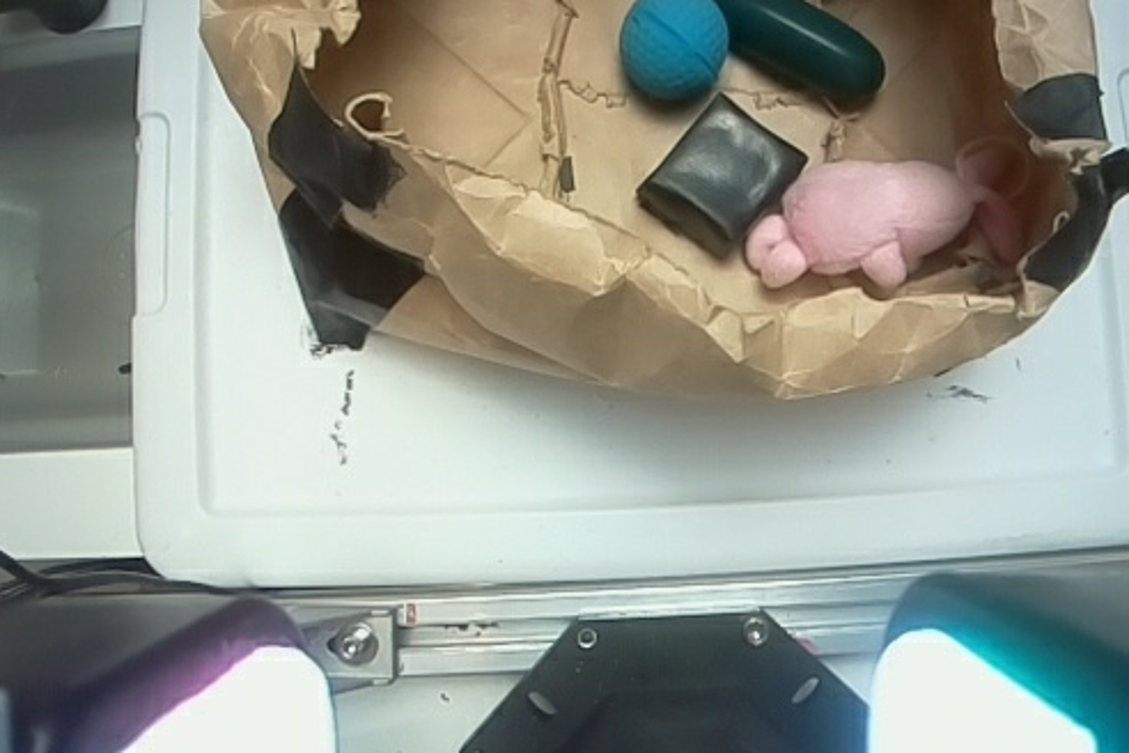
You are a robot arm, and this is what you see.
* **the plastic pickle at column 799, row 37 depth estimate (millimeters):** 282
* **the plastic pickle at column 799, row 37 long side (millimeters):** 70
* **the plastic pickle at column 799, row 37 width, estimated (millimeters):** 30
